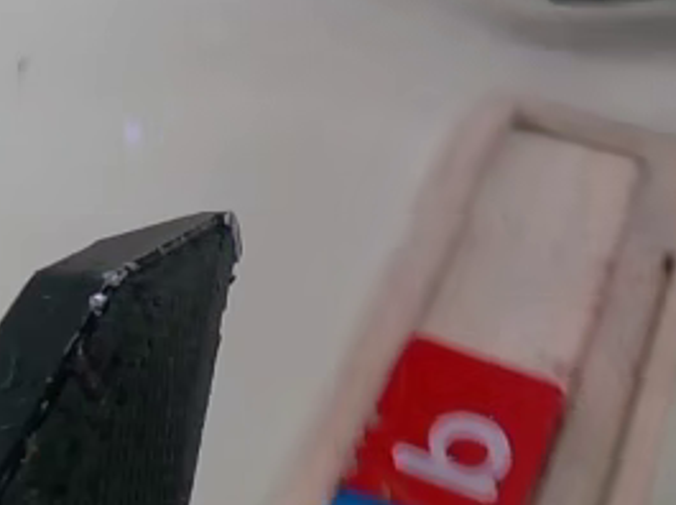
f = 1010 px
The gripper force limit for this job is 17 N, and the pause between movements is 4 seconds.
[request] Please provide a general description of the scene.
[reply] A dark, angular gripper finger with worn edges extends into view from the lower left above a pale, smooth surface. On the right is a light wooden tray with raised edges, holding a red tile marked with a white character and part of a blue piece. Part of a blurred grey object is visible at the upper right.
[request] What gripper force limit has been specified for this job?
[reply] The specified gripper force limit is 17 N.
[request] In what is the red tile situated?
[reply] In the light wooden tray.
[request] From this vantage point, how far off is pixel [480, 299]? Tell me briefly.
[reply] Around 201 millimeters.
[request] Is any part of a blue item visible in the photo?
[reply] Yes, a small part of a blue item is visible at the bottom edge.
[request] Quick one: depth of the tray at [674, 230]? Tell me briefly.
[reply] Maybe 205 millimeters.
